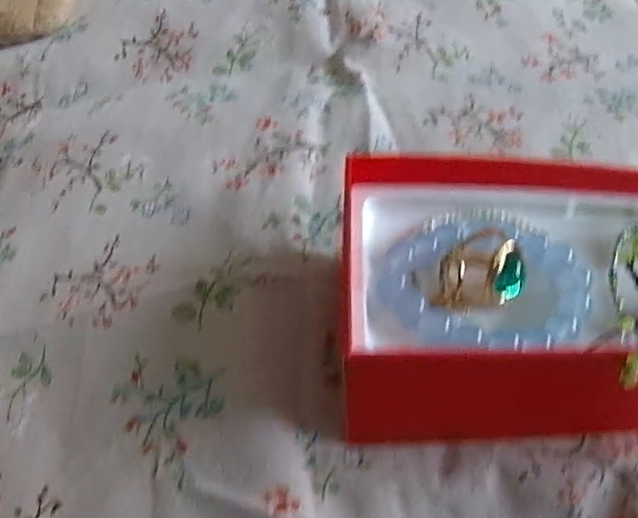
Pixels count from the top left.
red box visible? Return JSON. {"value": true}
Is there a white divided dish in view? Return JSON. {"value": false}
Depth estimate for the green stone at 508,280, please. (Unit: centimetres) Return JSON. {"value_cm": 18.9}
